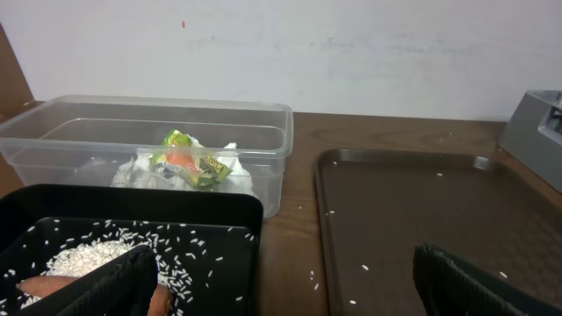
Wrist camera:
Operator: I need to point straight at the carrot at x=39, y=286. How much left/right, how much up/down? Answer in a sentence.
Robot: Aligning the claw with the carrot at x=39, y=286 in the end effector's frame takes 195 mm to the left and 120 mm down.
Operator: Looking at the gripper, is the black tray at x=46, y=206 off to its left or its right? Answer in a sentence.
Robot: To center on the black tray at x=46, y=206, the arm must translate left.
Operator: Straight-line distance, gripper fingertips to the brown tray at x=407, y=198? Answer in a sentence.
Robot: Distance from the claw tips to the brown tray at x=407, y=198 is estimated at 327 mm.
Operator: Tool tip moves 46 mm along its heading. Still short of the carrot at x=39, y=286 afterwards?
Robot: Yes
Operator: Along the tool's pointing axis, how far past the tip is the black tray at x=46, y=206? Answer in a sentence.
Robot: The approach depth from the fingertips to the black tray at x=46, y=206 is about 186 mm.
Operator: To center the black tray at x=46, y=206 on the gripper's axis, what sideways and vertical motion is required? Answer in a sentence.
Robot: To center the black tray at x=46, y=206 on the tool axis, the gripper moves 263 mm to the left and 114 mm down.
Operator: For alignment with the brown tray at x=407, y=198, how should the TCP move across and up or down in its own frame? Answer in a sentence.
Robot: To line the gripper up with the brown tray at x=407, y=198 in its own frame, it should move 164 mm to the right and 142 mm down.
